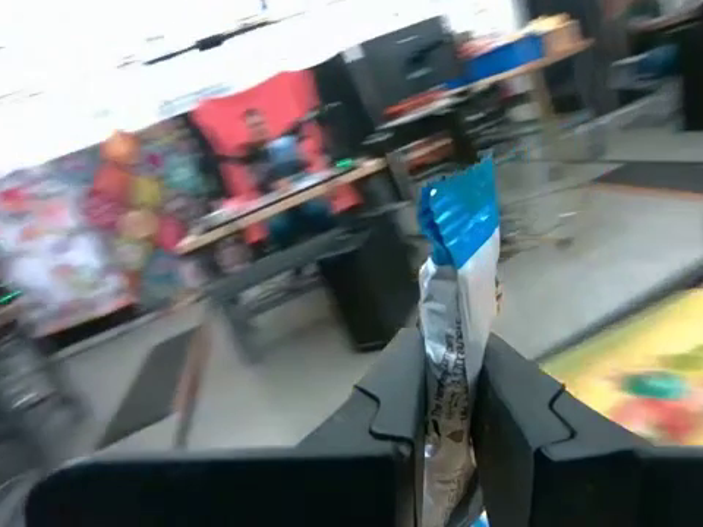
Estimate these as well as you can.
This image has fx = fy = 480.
Comparing how far the spot at pixel (377, 177) and the spot at pixel (49, 88) are from the camera, the farther is the spot at pixel (49, 88).
Seen from the camera, of the spot at pixel (527, 480) and the spot at pixel (590, 179) the further one is the spot at pixel (590, 179).
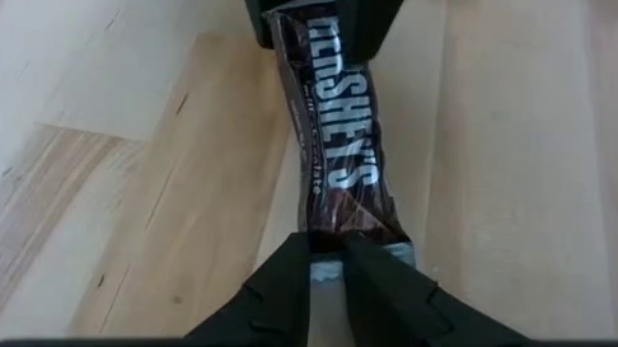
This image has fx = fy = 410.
Comparing how far the spot at pixel (557, 146) and the spot at pixel (242, 18) are from the camera, the farther is the spot at pixel (242, 18).
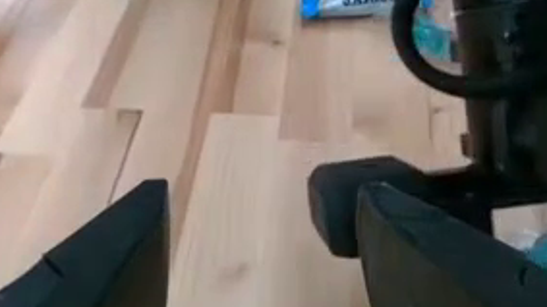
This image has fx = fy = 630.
Comparing how far the spot at pixel (229, 234) and the spot at pixel (480, 134) are from the camera, the farther is the spot at pixel (229, 234).
